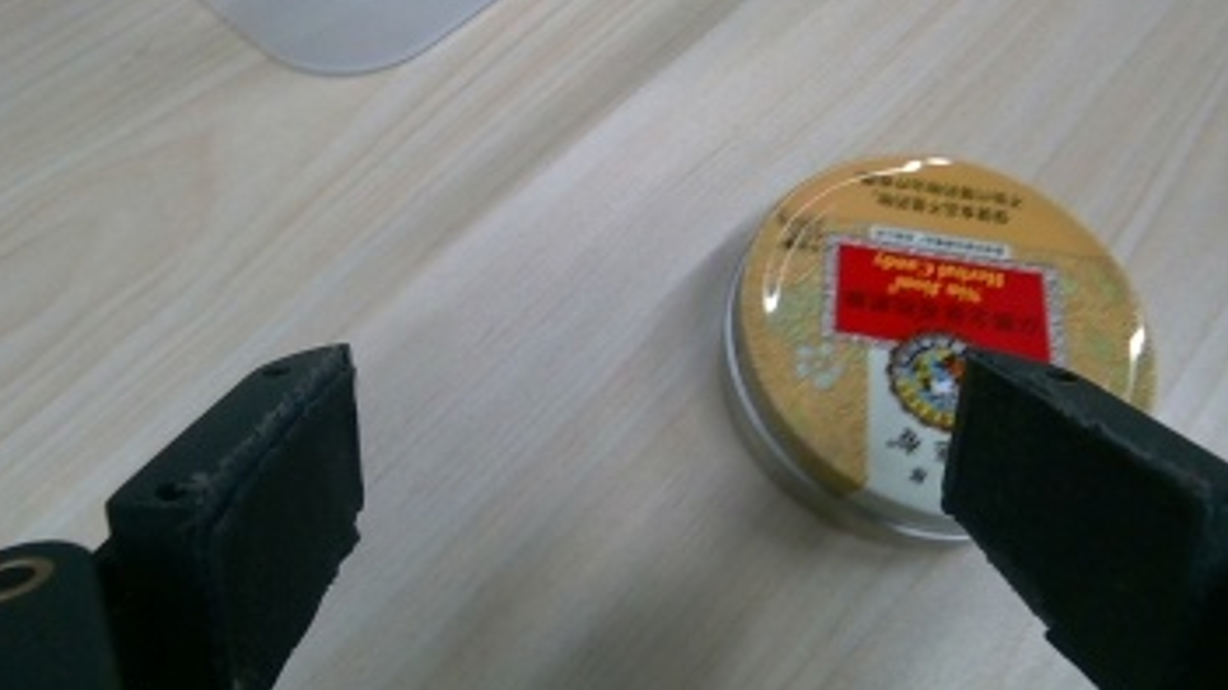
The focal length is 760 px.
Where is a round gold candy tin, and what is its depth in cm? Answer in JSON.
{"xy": [914, 260], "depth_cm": 13.4}
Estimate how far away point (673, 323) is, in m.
0.156
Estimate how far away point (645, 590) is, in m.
0.134
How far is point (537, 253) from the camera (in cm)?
16.2
